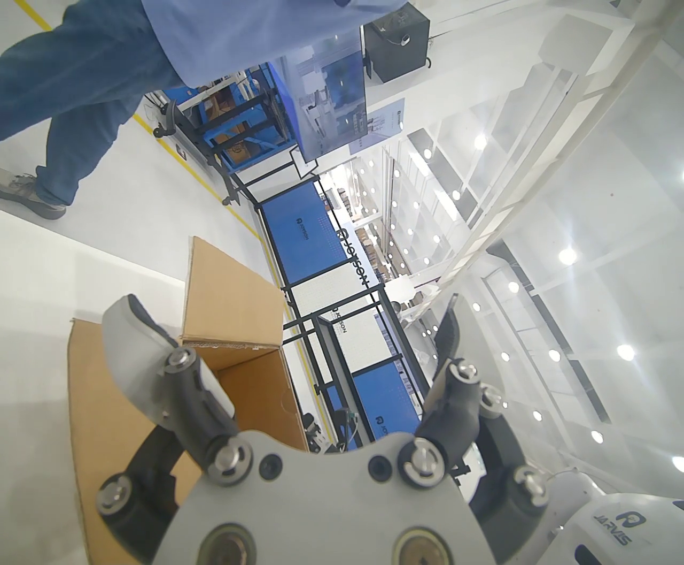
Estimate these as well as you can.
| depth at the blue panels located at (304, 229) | 3.57 meters |
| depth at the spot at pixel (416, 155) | 5.37 meters |
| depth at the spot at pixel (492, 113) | 4.03 meters |
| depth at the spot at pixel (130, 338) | 0.08 meters |
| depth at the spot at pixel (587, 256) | 4.06 meters |
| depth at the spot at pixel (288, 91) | 2.05 meters |
